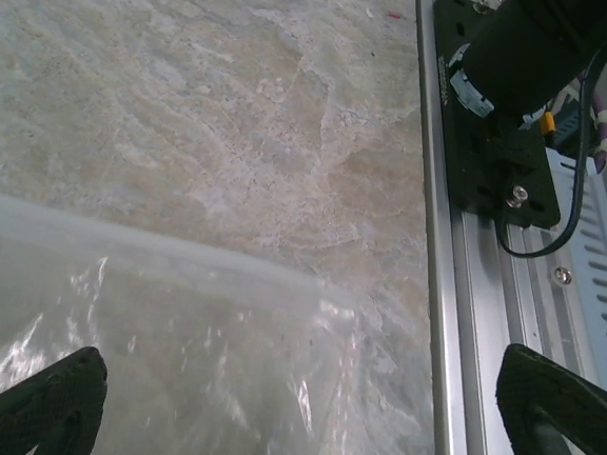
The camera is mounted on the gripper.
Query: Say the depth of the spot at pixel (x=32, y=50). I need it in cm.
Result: 20.0 cm from the camera.
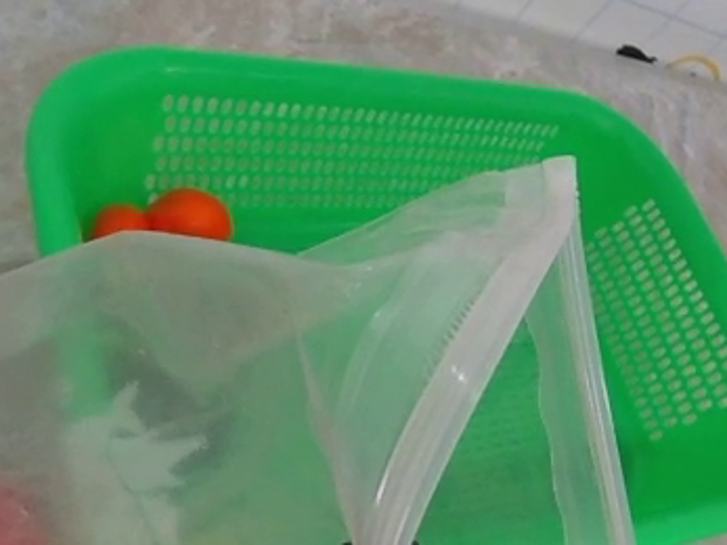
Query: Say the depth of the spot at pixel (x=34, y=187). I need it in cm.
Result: 31.2 cm from the camera.
